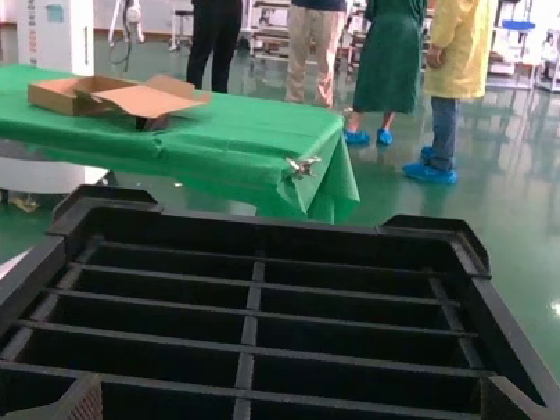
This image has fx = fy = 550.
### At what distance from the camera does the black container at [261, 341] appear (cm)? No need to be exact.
38 cm

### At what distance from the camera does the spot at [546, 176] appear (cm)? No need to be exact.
359 cm

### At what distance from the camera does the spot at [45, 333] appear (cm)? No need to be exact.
34 cm

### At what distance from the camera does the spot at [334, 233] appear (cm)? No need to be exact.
46 cm

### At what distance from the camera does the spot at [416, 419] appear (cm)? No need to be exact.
30 cm

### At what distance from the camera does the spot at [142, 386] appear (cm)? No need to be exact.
30 cm

